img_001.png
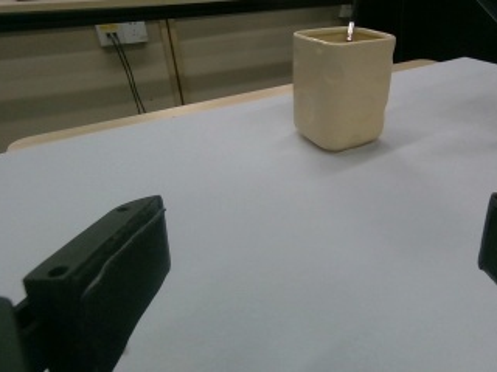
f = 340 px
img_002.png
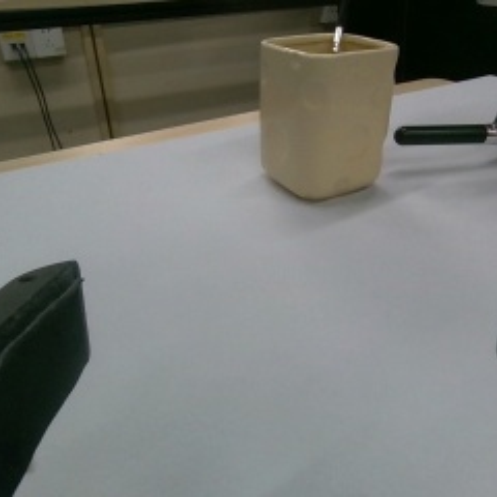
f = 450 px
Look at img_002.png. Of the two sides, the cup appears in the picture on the right.
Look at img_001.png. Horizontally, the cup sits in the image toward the right.
